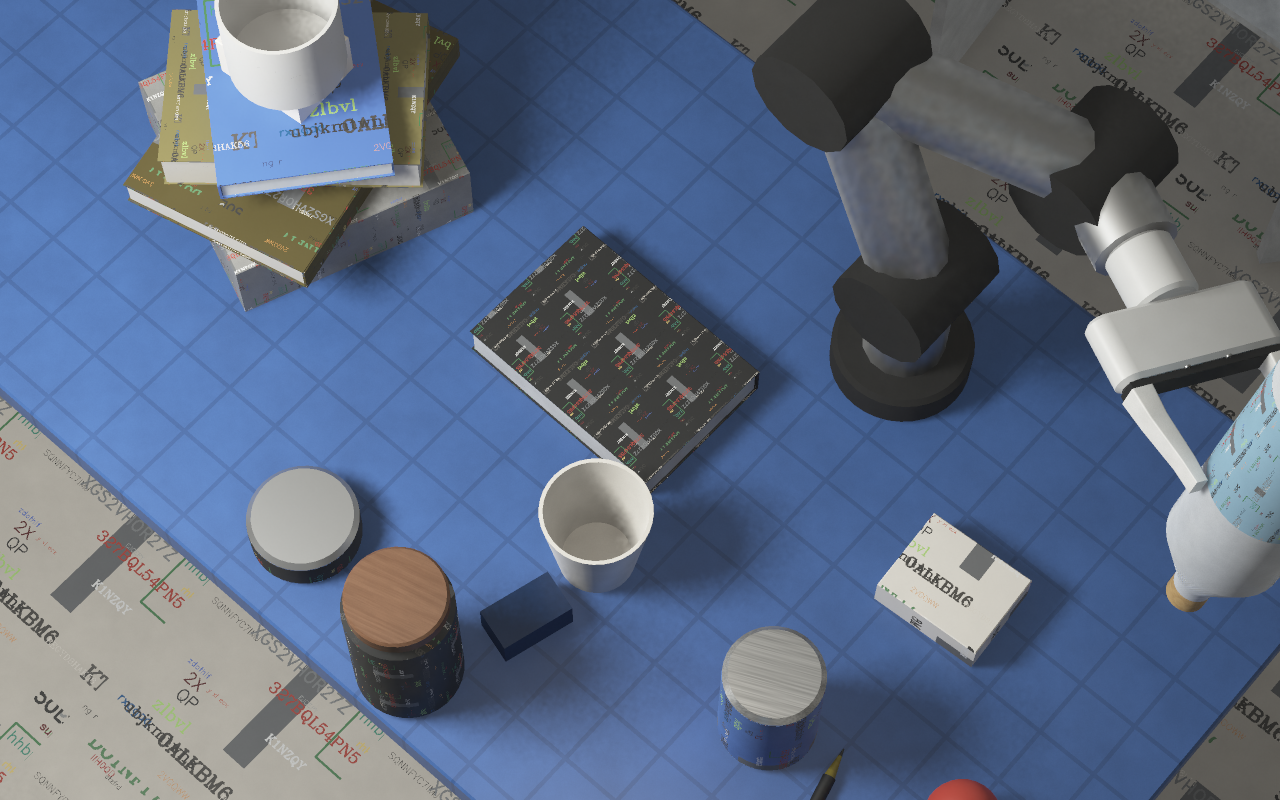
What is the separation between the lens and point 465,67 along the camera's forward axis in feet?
7.665

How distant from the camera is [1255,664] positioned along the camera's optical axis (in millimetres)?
2122

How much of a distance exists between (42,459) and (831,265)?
100.5cm

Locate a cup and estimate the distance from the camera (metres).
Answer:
(596,522), 2.162 metres

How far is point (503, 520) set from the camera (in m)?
2.166

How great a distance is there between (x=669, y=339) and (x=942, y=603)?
295mm

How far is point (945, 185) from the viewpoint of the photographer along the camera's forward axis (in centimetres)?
304.2

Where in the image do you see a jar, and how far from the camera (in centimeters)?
[402, 632], 196.9 centimeters

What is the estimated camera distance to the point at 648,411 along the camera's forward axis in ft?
7.126

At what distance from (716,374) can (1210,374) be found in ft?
1.301

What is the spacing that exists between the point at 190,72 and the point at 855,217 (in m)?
0.537

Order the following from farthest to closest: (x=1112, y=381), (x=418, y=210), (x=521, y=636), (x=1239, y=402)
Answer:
1. (x=1239, y=402)
2. (x=418, y=210)
3. (x=521, y=636)
4. (x=1112, y=381)

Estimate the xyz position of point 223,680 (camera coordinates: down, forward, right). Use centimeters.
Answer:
(27.5, 280.1, -40.8)

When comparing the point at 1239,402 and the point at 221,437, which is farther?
the point at 1239,402

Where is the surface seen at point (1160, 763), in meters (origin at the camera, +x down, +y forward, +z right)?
(0.266, 2.089, 0.381)

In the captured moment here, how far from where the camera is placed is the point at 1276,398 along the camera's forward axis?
1826 mm

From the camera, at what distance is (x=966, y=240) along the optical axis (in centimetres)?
207.5

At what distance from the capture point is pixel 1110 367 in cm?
195.6
